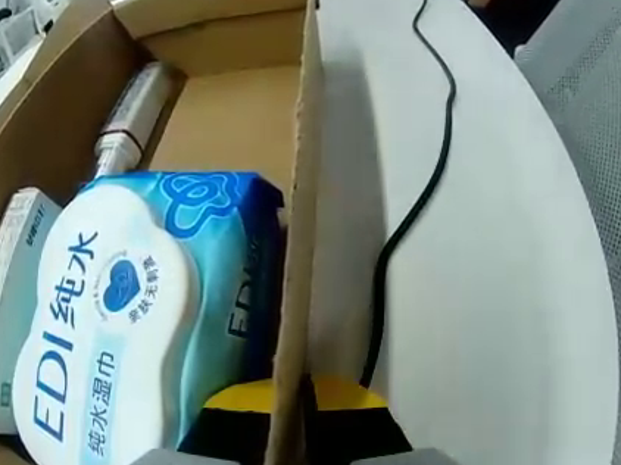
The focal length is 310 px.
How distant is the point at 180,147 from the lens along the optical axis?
0.603ft

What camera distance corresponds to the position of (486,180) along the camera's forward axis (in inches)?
6.16

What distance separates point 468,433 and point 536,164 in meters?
0.163

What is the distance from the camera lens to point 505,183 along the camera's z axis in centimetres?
15.5

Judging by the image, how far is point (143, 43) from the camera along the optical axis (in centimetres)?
18.2

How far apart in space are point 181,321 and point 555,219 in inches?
7.64

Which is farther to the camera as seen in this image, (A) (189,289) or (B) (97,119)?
(B) (97,119)

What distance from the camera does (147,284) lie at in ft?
0.259

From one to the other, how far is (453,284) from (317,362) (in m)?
0.071

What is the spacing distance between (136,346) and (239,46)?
0.210 m

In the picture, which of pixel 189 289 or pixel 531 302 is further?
pixel 531 302

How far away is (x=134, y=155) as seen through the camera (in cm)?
17.2

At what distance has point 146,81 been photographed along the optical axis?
0.595 feet

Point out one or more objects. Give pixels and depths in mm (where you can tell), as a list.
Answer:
- metal bottle (131,119): 166 mm
- white table (477,325): 122 mm
- open cardboard shoe box (308,105)
- black cable (423,194)

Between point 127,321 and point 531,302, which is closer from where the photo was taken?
point 127,321

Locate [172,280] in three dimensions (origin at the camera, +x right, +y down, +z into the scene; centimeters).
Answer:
(-3.8, 1.3, 8.0)

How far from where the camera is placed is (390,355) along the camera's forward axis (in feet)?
0.395

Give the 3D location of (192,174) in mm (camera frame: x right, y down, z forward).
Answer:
(-45, -22, 111)
